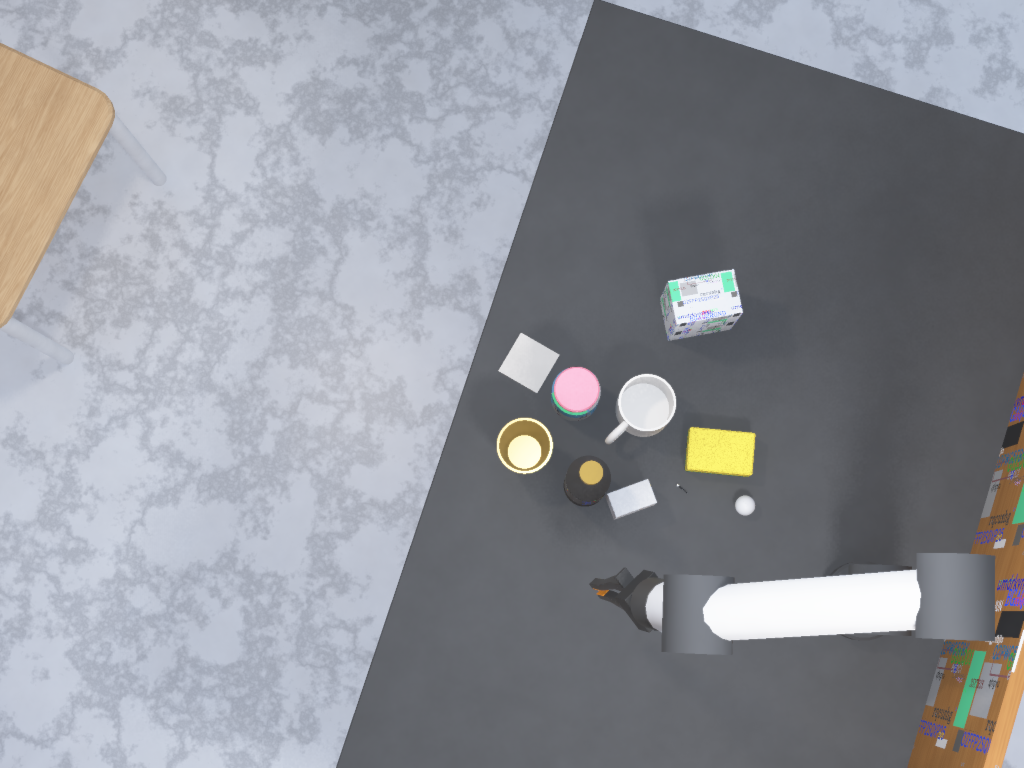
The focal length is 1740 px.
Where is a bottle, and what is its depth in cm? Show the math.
Location: (587, 481)
Endpoints: (566, 474), (608, 488)
Span in the image = sqrt((608 - 566)**2 + (488 - 474)**2) = 44 px
Physical span ~ 5.9 cm
Distance from the camera = focal length * physical span / span in the image = 1740 * 5.9 / 44 = 233.3 cm
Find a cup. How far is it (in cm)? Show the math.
Location: (524, 445)
Endpoints: (497, 445), (551, 445)
Span in the image = 551 - 497 = 54 px
Physical span ~ 7.5 cm
Distance from the camera = focal length * physical span / span in the image = 1740 * 7.5 / 54 = 241.7 cm
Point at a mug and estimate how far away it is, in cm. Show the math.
Location: (643, 407)
Endpoints: (616, 405), (669, 420)
Span in the image = sqrt((669 - 616)**2 + (420 - 405)**2) = 55 px
Physical span ~ 7.8 cm
Distance from the camera = focal length * physical span / span in the image = 1740 * 7.8 / 55 = 246.8 cm
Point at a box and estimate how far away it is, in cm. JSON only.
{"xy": [700, 304], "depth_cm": 234.2}
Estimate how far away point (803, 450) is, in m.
2.459
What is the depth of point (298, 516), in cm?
322.5
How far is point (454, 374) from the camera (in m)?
3.258
